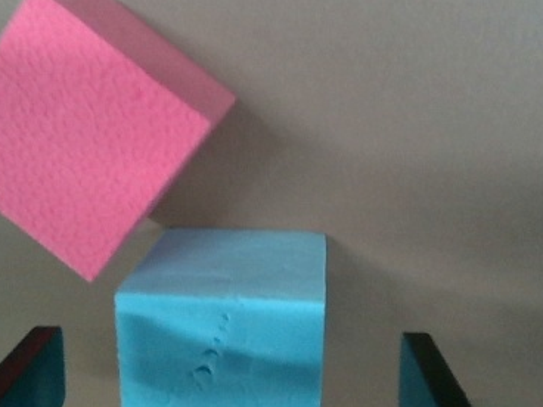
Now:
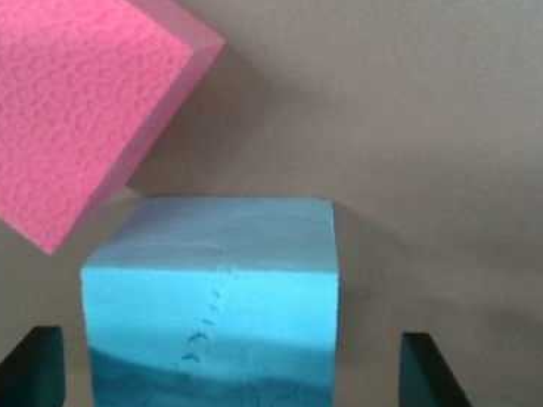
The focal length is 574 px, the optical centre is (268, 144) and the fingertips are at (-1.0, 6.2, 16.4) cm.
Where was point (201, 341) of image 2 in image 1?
[212, 356]
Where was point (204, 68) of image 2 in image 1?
[218, 122]
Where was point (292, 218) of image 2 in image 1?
[290, 252]
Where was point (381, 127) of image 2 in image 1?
[370, 171]
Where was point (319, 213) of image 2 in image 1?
[313, 247]
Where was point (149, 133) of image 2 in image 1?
[172, 181]
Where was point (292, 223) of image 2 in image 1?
[290, 256]
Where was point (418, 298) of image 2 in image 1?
[400, 322]
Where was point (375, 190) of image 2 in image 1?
[365, 225]
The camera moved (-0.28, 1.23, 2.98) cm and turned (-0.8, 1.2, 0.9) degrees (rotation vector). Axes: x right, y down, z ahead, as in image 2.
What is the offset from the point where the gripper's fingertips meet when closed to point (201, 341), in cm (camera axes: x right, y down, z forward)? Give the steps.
In image 1: (212, 356)
Lens distortion: small
With the camera's turn undone = (212, 356) rotated by (0.8, -1.2, -0.9) degrees = (203, 348)
Shift in y = 348 − 341 = 7 px, too small to triangulate
Depth by eye ≈ 13.3 cm
Right of the camera = (x − centre x) × depth ÷ focal length = (201 − 268) × 13.3 ÷ 574 = -1.6 cm
Down from the camera = (y − centre y) × depth ÷ focal length = (341 − 144) × 13.3 ÷ 574 = 4.6 cm
Offset = (right, down, depth) − fingertips = (-1.6, 4.6, 13.3) − (-1.0, 6.2, 16.4) = (-0.6, -1.6, -3.1) cm
Between the fingers? no
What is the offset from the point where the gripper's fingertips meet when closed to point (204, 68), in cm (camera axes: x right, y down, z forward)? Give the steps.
In image 1: (218, 122)
Lens distortion: small
With the camera's turn undone = (218, 122) rotated by (0.8, -1.2, -0.9) degrees = (205, 115)
Shift in y = 115 − 68 = 47 px
Pixels from centre = 115 − 144 = -29 px
Depth = (focal length × move down − pixels from centre × move ahead) ÷ shift = (574 × 1.23 − (-29) × 2.98) ÷ 47 = (706.02 − (-86.42)) ÷ 47 = 792.44 ÷ 47 = 16.9 cm
Right of the camera = (x − centre x) × depth ÷ focal length = (204 − 268) × 16.9 ÷ 574 = -1.9 cm
Down from the camera = (y − centre y) × depth ÷ focal length = (68 − 144) × 16.9 ÷ 574 = -2.2 cm
Offset = (right, down, depth) − fingertips = (-1.9, -2.2, 16.9) − (-1.0, 6.2, 16.4) = (-0.9, -8.4, 0.5) cm
Between the fingers? no
